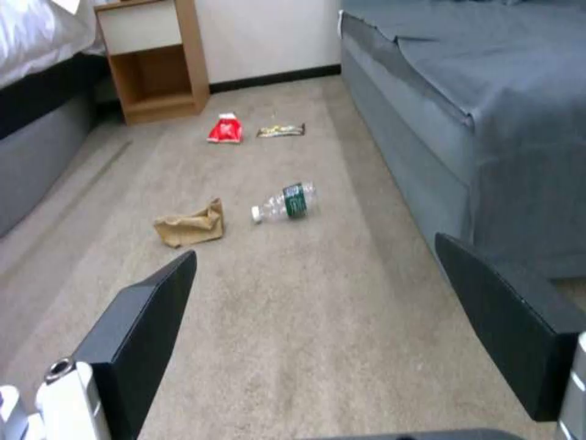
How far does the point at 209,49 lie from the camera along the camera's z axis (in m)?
1.780

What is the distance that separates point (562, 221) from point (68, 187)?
144.0 centimetres

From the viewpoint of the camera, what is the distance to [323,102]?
1.507 m

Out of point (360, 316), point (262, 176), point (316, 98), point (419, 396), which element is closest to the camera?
point (419, 396)

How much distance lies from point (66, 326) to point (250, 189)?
0.538m

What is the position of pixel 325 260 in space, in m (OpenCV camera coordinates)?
(0.074, 0.076, 0.697)

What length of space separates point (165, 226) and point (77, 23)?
991mm

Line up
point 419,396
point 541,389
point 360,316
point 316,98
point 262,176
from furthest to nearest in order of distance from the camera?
point 316,98
point 262,176
point 360,316
point 419,396
point 541,389

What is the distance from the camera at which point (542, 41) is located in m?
0.553

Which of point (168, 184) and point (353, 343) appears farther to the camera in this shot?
point (168, 184)

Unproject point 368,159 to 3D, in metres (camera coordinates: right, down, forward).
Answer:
(0.256, -0.146, 1.027)

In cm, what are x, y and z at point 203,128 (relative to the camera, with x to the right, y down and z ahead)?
(-43.0, -31.7, 144.6)

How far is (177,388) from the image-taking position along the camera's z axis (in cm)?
50.9

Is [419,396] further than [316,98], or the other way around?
[316,98]

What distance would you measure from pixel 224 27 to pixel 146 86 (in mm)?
548

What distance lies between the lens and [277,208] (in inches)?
32.60

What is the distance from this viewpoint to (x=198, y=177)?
1079 millimetres

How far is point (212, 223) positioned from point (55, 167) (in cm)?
85.9

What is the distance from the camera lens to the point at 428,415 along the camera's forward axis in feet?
1.422

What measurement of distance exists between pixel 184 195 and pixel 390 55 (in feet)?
2.290

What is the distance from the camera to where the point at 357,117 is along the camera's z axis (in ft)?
4.332

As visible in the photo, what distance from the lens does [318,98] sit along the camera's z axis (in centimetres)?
156.5

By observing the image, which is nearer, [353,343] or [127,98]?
[353,343]
